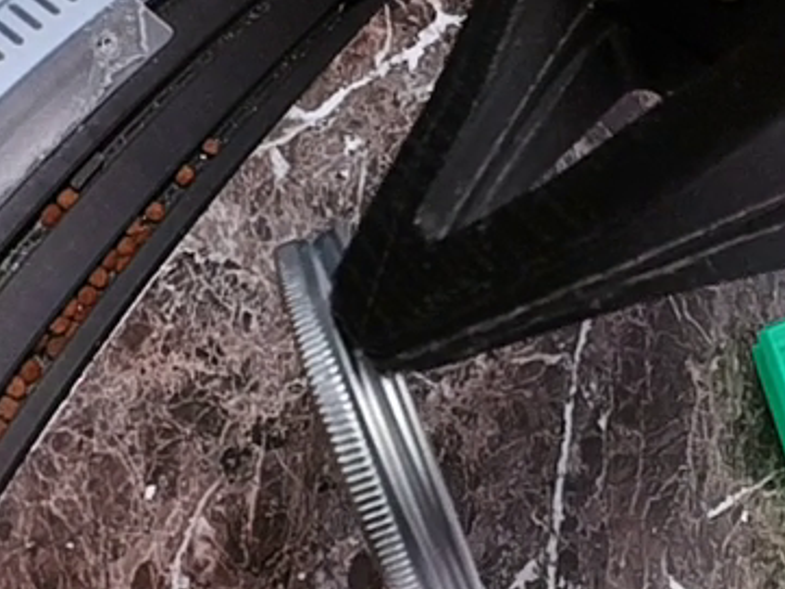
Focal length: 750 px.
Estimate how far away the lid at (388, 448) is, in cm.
10.1
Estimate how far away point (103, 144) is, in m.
0.255
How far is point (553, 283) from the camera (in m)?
0.084
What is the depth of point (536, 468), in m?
0.342
